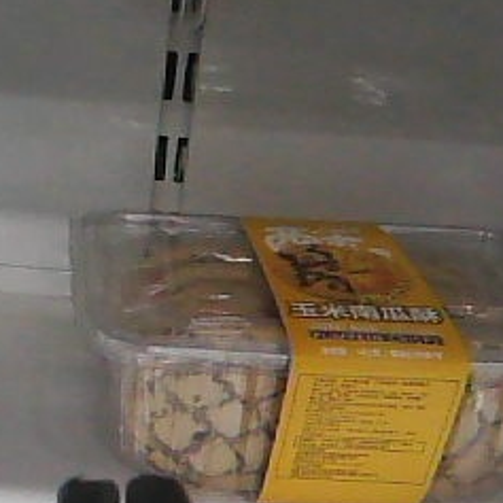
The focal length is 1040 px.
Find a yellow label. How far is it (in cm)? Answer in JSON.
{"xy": [378, 380], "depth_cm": 40.9}
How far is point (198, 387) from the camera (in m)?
0.422
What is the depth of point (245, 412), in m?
0.425
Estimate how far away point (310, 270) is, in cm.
46.5
